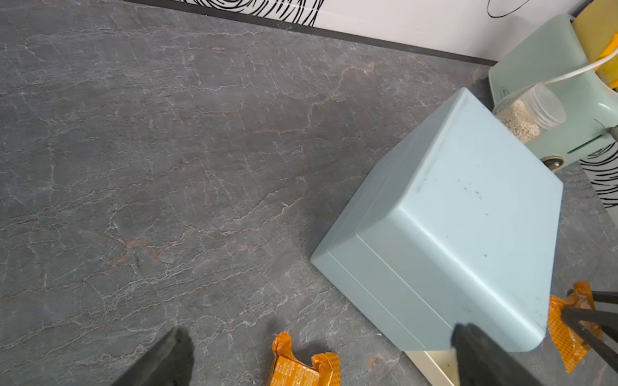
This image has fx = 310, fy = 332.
| distant one of the spot at pixel (547, 127), the spot at pixel (433, 244) | the spot at pixel (547, 127) |
| the spot at pixel (192, 8) ↔ the spot at pixel (295, 222) distance | 31.7 cm |
| distance from camera to the spot at pixel (104, 235) | 28.5 cm |
| distance between the spot at pixel (417, 371) and the spot at pixel (433, 244) | 20.2 cm |
| Euclidean the spot at pixel (104, 235)–the spot at pixel (547, 127) | 57.1 cm |
